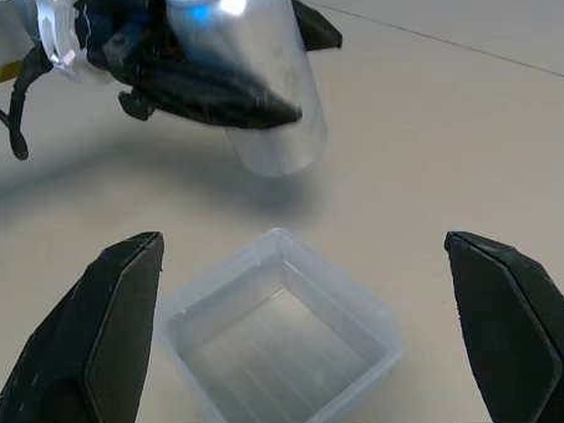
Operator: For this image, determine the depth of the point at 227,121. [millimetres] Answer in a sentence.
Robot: Seen from the camera, the point at 227,121 lies at a depth of 244 millimetres.
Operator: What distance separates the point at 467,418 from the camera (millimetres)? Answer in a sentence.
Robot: The distance from the camera to the point at 467,418 is 246 millimetres.
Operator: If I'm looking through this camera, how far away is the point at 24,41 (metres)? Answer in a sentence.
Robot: From where the picture was taken, the point at 24,41 is about 0.292 metres away.
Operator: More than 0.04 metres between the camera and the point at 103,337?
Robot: yes
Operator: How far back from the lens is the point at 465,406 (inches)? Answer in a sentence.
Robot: The point at 465,406 lies at roughly 9.9 inches from the camera.
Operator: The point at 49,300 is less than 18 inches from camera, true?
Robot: yes
